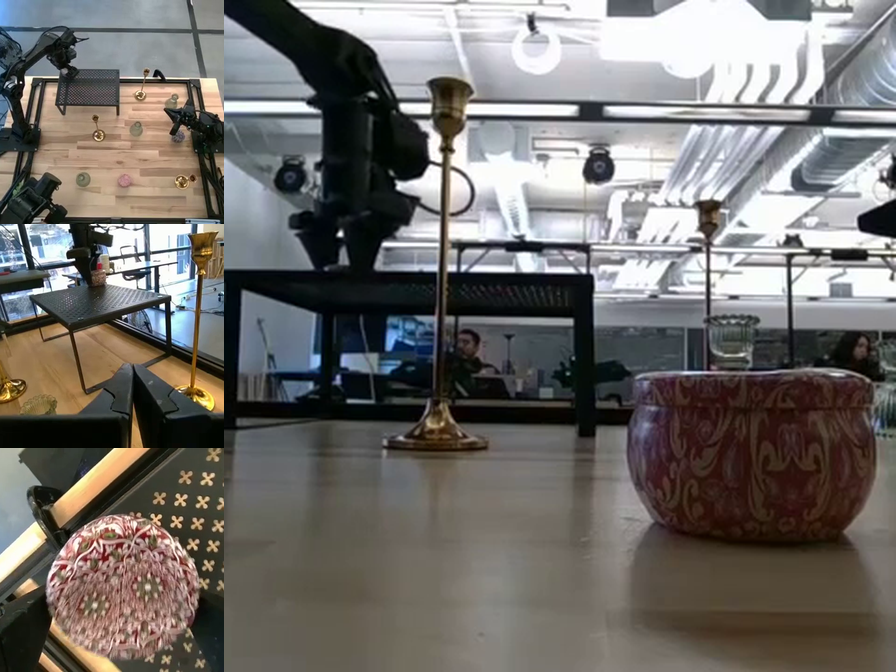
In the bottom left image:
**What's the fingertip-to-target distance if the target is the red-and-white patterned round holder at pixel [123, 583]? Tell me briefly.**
I'd put it at 2.6 cm.

